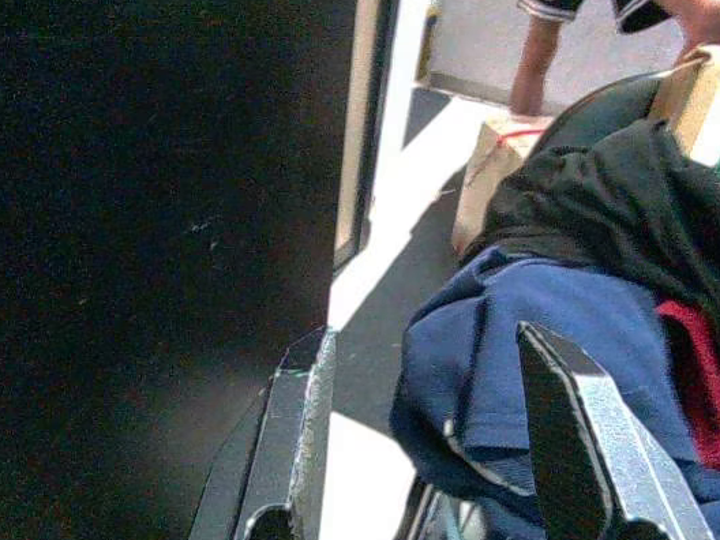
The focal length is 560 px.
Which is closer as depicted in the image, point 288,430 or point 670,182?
point 288,430

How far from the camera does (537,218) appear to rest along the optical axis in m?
0.340

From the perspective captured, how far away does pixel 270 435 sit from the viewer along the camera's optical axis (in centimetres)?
7.8

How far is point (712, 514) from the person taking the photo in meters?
0.227

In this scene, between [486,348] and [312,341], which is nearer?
[312,341]

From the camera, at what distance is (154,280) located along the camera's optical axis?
280mm

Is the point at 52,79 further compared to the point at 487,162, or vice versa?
the point at 487,162

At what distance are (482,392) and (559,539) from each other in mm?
165

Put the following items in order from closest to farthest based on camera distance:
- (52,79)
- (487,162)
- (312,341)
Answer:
(312,341)
(52,79)
(487,162)

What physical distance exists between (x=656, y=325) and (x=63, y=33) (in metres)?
0.290

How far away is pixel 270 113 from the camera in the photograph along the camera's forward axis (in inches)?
13.52

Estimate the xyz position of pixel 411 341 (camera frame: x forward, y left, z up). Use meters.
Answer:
(0.311, -0.029, -0.040)

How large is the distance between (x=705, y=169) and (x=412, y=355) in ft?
0.585

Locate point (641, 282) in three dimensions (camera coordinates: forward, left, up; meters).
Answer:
(0.301, -0.153, -0.007)

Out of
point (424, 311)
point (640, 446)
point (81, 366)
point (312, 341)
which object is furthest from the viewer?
point (424, 311)

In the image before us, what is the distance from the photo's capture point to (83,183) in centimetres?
21.8

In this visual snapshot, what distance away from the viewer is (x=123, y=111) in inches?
8.86

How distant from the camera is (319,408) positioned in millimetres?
90

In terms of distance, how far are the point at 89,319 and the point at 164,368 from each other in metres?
0.078

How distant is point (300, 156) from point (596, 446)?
0.360m

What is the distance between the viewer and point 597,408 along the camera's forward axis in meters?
0.080

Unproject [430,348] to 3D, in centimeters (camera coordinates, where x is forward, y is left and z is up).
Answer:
(28.8, -3.6, -4.1)

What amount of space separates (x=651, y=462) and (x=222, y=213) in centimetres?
28.4
